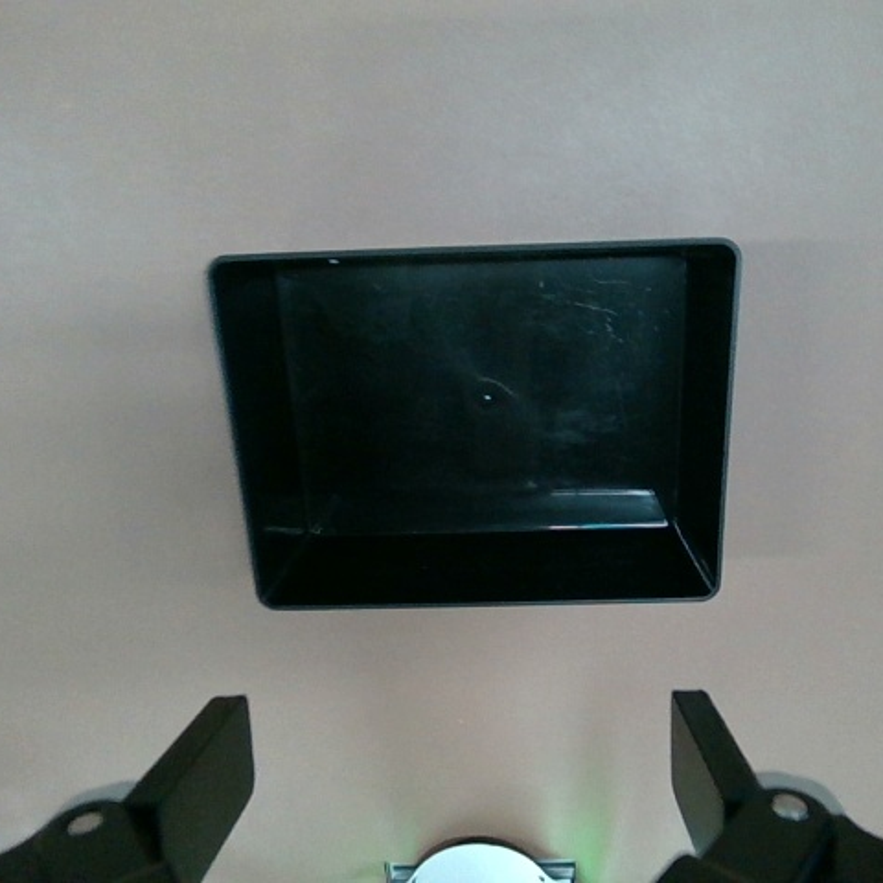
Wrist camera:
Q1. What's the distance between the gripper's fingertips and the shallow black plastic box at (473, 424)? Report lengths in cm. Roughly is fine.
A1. ~41cm.

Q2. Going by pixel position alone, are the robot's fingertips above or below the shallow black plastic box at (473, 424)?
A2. Below.

